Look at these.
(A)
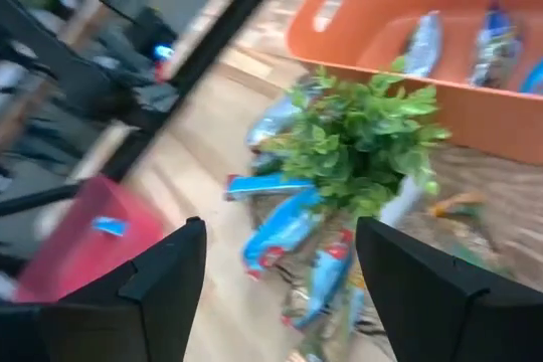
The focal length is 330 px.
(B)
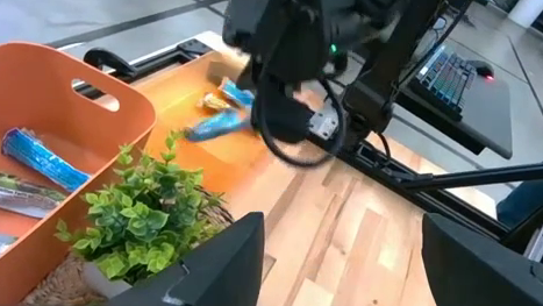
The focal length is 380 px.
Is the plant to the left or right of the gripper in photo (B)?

Left.

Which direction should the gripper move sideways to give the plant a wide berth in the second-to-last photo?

Left.

